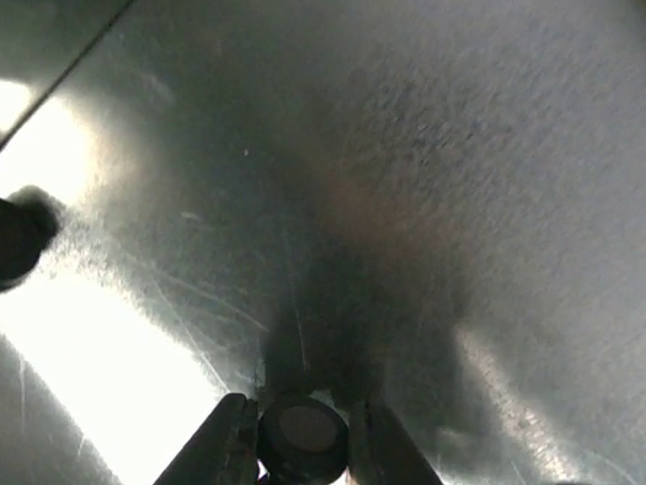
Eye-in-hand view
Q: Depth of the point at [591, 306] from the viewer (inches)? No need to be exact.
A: The range from the camera to the point at [591, 306] is 4 inches.
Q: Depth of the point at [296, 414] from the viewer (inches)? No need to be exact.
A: The range from the camera to the point at [296, 414] is 4 inches.
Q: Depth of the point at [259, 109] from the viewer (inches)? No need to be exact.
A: The range from the camera to the point at [259, 109] is 4 inches.
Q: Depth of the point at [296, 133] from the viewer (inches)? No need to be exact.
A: The range from the camera to the point at [296, 133] is 4 inches.
